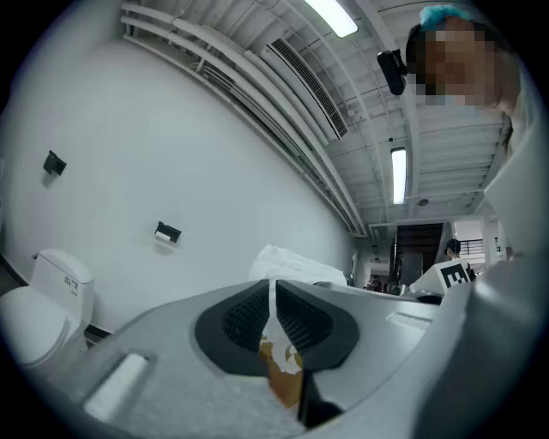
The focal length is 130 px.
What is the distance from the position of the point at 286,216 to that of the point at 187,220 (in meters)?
1.244

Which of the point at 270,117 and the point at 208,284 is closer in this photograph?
the point at 208,284

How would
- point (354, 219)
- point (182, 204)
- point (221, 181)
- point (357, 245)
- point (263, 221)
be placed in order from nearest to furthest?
point (182, 204) → point (221, 181) → point (263, 221) → point (354, 219) → point (357, 245)

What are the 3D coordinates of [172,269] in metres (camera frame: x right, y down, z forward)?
(-0.812, 0.420, 0.865)

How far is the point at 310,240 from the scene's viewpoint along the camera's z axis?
7.278 ft

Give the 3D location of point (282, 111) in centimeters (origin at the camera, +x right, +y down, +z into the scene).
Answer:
(12.2, -130.4, 130.5)

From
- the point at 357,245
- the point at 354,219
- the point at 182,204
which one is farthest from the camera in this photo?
the point at 357,245

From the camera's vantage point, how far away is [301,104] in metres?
1.204

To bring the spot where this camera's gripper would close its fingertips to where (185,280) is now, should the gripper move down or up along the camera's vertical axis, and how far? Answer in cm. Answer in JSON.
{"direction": "down", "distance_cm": 48.0}

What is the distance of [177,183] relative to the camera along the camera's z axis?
3.078ft

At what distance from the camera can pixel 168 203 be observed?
2.898 ft

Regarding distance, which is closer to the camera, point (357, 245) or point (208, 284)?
point (208, 284)

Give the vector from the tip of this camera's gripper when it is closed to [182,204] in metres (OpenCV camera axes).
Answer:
(-0.765, -0.170, 0.849)

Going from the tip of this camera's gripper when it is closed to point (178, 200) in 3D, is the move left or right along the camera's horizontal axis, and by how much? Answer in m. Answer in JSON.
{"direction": "left", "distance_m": 0.790}

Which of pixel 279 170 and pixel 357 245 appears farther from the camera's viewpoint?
pixel 357 245

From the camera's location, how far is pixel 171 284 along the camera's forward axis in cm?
83.8

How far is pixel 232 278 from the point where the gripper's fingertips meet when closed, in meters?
1.311

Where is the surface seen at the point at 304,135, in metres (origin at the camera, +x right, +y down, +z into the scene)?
(0.416, -1.103, 1.516)

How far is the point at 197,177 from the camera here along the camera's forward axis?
1.057 meters

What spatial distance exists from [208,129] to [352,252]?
4.928 meters

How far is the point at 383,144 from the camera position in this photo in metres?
1.477

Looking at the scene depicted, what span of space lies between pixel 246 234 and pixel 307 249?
3.994ft

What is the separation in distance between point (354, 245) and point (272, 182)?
4.147 m

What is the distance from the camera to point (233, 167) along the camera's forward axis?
1.319 metres

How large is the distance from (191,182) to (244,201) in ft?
1.876

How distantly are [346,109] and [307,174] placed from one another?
3.788 ft

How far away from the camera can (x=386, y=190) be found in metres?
2.164
